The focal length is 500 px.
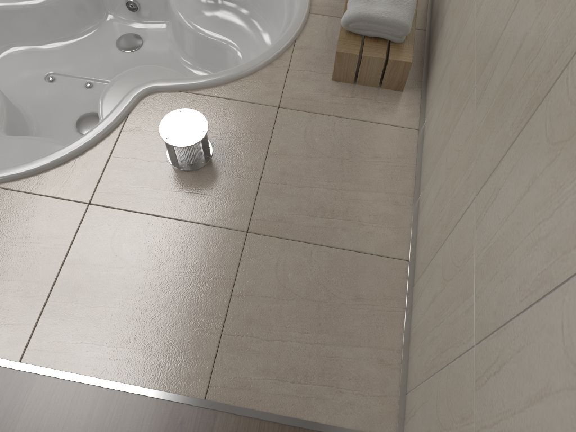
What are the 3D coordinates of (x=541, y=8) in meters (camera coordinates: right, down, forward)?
(0.42, -0.34, 0.82)

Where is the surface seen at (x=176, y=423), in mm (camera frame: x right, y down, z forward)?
(-279, 519, 1247)

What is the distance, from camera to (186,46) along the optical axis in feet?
8.66

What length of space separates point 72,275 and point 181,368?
43 cm

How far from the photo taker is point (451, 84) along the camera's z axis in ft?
4.61

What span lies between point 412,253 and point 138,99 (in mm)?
1060

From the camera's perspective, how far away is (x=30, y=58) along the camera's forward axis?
106 inches

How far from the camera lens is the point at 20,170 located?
5.15ft

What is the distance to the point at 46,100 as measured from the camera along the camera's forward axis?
2.56 m

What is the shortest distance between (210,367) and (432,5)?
1.63 m

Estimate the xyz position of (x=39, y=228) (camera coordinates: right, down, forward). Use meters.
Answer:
(-0.75, 0.04, 1.50)

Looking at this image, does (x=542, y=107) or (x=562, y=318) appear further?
(x=542, y=107)

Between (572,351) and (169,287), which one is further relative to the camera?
(169,287)

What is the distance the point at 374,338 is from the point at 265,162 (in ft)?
2.18

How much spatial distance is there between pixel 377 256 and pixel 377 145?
41 cm

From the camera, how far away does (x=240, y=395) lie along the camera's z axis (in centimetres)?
128

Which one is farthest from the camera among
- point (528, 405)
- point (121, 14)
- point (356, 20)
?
point (121, 14)

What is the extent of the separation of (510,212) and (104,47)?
2.55 meters

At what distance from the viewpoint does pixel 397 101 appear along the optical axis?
177cm

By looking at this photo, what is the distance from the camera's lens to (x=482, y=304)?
2.79 feet

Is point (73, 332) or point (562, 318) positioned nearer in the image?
point (562, 318)

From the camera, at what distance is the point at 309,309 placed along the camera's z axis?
4.59 feet

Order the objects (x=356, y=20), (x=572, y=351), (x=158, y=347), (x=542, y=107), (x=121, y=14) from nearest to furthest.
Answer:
(x=572, y=351) < (x=542, y=107) < (x=158, y=347) < (x=356, y=20) < (x=121, y=14)
